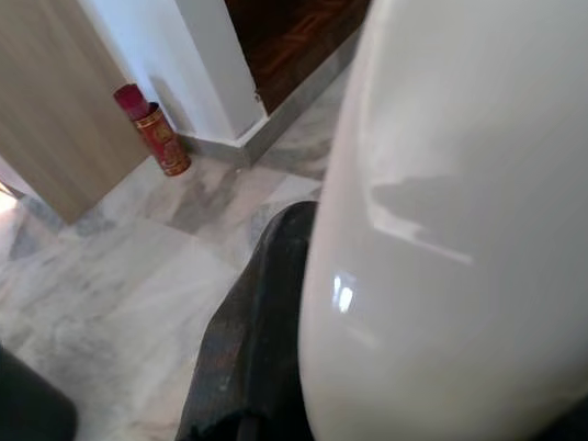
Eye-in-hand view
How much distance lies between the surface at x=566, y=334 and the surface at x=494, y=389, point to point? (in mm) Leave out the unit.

12

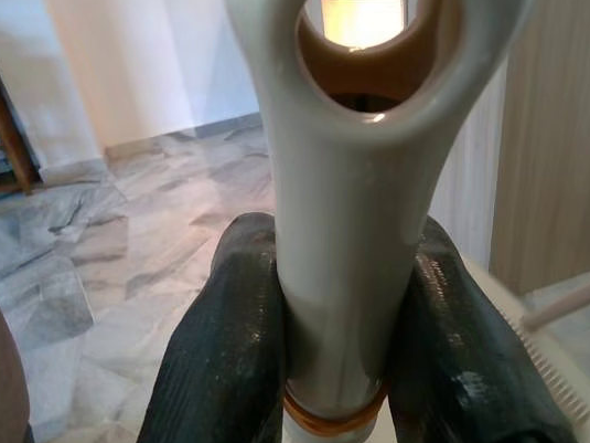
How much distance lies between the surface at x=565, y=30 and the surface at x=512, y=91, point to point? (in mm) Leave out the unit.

145

